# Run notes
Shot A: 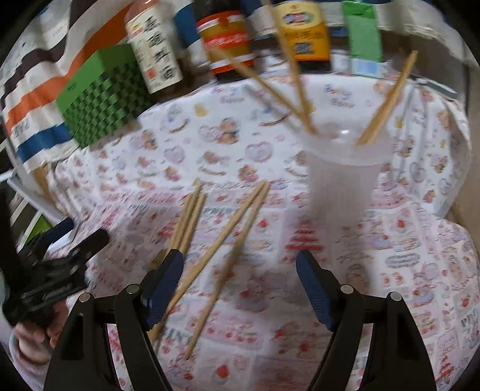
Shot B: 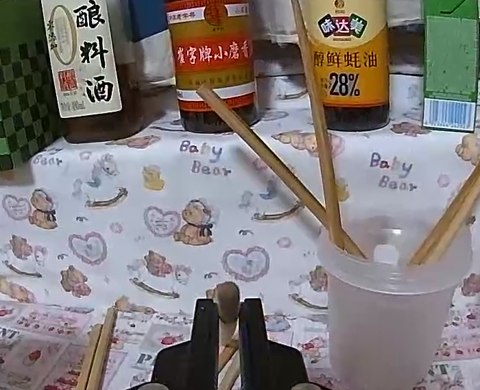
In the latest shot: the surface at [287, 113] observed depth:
0.35 m
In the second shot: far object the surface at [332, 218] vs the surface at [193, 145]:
The surface at [193, 145]
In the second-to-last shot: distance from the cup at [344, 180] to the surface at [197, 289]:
0.17 m
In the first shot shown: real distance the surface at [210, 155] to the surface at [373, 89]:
0.24 m
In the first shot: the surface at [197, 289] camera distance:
0.17 m
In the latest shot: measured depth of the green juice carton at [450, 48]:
0.25 m
